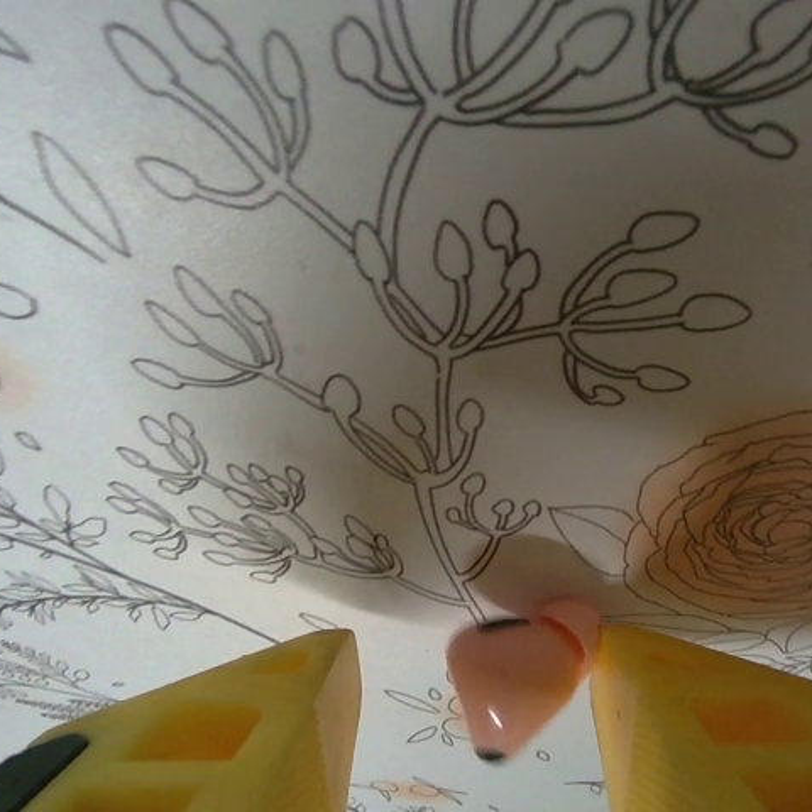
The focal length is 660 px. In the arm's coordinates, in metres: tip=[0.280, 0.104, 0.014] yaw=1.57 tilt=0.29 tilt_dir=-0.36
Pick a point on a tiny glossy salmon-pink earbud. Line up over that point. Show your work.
Tiny glossy salmon-pink earbud: at (516, 675)
Where the gripper would land: (475, 657)
Gap right in the picture ≈ 0.006 m
Gap up in the picture ≈ 0.006 m (measured parallel to the ground, though from here the point appears below the landing spot)
Picture right, in the arm's axes = (cos(yaw), sin(yaw)) = (cos(1.57), sin(1.57)) = (0.001, 1.000)
Picture up, in the arm's axes = (-sin(yaw), cos(yaw)) = (-1.000, 0.001)
Move = gap right × picture right + gap up × picture up = 0.006 × (0.001, 1.000) + 0.006 × (-1.000, 0.001) = (-0.006, 0.006) m
Goal = tip + move = (0.280, 0.104) + (-0.006, 0.006) = (0.274, 0.110) m
Length of the move = √((-0.006)² + 0.006²) = 0.008 m
Lined up before the move (within 0.02 m)? 0.008 < 0.02, so yes
